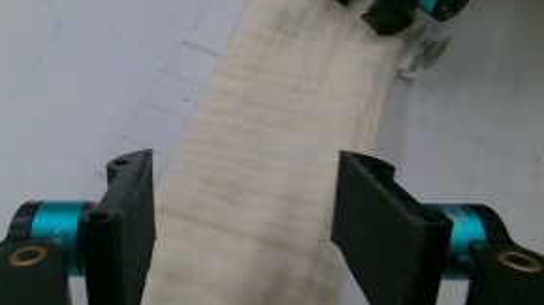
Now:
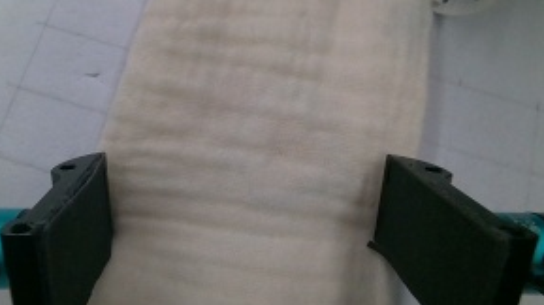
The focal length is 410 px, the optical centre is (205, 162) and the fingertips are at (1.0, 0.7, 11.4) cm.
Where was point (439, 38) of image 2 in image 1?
[408, 93]
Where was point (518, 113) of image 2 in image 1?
[464, 143]
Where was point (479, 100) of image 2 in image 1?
[435, 132]
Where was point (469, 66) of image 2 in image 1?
[429, 111]
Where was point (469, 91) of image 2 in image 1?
[429, 126]
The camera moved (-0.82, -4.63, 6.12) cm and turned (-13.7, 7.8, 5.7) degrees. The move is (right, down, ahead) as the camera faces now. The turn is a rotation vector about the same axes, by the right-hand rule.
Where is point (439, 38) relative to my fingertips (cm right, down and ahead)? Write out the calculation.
Match in image 1: (408, 93)
Lens distortion: small
With the camera's turn undone = (408, 93) rotated by (13.7, -7.8, -5.7) degrees = (342, -25)
Disparity in x = 342 - 439 = -97 px
Pixels from centre = 342 - 205 = 137 px
Depth = (focal length · move right - pixels from centre · move ahead) / disparity = (410 · (-0.82) - 137 · 6.12) / (-97) = (-336.2 - 838.44) / (-97) = -1174.64 / (-97) = 12.1 cm
Right of the camera = (x - centre x) · depth / focal length = (439 - 205) · 12.1 / 410 = 6.9 cm
Down from the camera = (y - centre y) · depth / focal length = (38 - 162) · 12.1 / 410 = -3.7 cm
Offset = (right, down, depth) - fingertips = (6.9, -3.7, 12.1) - (1.0, 0.7, 11.4) = (5.9, -4.4, 0.7) cm
Would the fingertips close on that exact spot? no
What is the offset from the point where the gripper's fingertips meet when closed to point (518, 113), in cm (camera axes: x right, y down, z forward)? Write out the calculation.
Match in image 1: (464, 143)
Lens distortion: small
With the camera's turn undone = (464, 143) rotated by (13.7, -7.8, -5.7) degrees = (394, 24)
Disparity in x = 394 - 518 = -124 px
Pixels from centre = 394 - 205 = 189 px
Depth = (focal length · move right - pixels from centre · move ahead) / disparity = (410 · (-0.82) - 189 · 6.12) / (-124) = (-336.2 - 1156.68) / (-124) = -1492.88 / (-124) = 12.0 cm
Right of the camera ≈ 9.3 cm
Down from the camera ≈ -1.4 cm
Offset = (right, down, depth) - fingertips = (9.3, -1.4, 12.0) - (1.0, 0.7, 11.4) = (8.3, -2.1, 0.6) cm
Would the fingertips close on that exact spot? no
